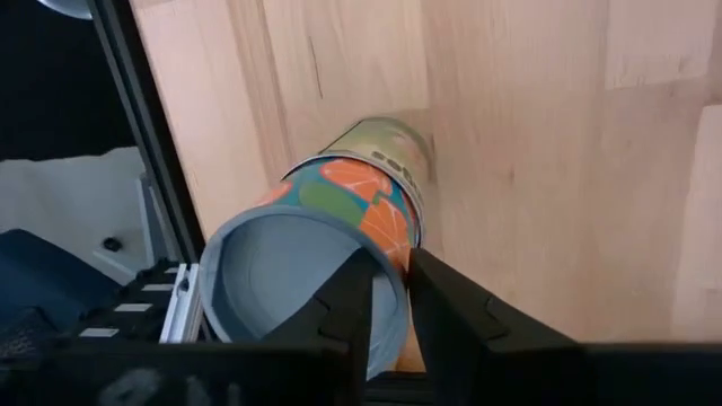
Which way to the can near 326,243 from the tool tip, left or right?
Left
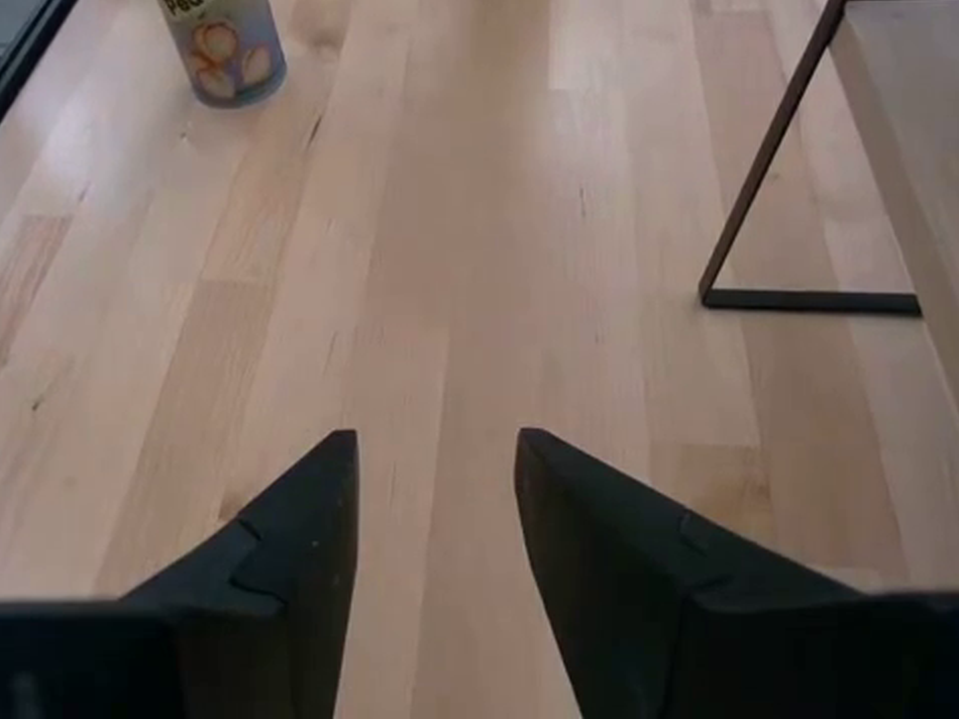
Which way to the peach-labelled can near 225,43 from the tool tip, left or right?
Left
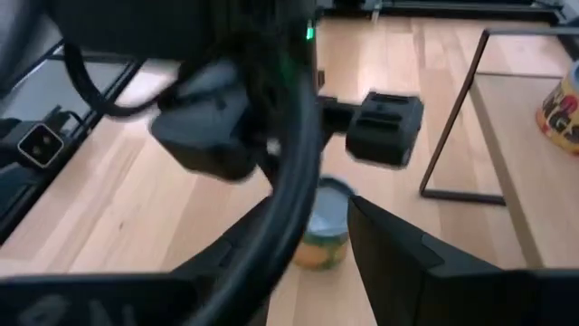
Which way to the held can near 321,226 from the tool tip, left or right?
Right
